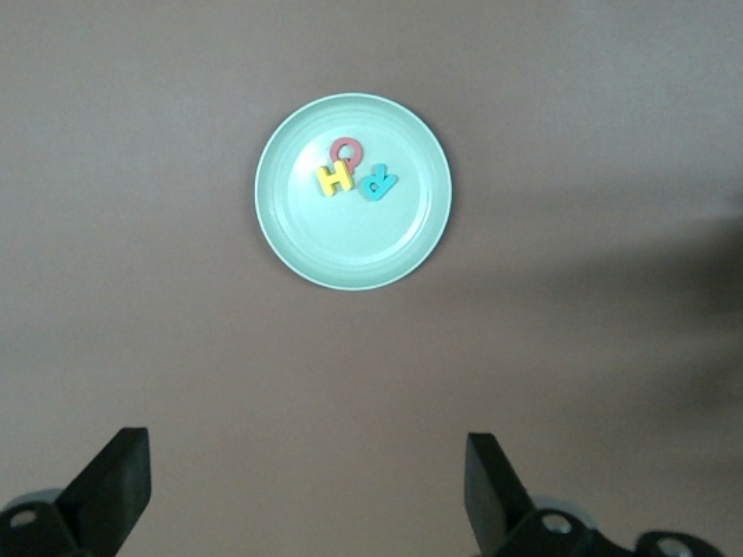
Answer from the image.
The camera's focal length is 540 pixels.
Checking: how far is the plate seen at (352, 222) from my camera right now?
570 mm

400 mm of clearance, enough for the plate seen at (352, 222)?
yes

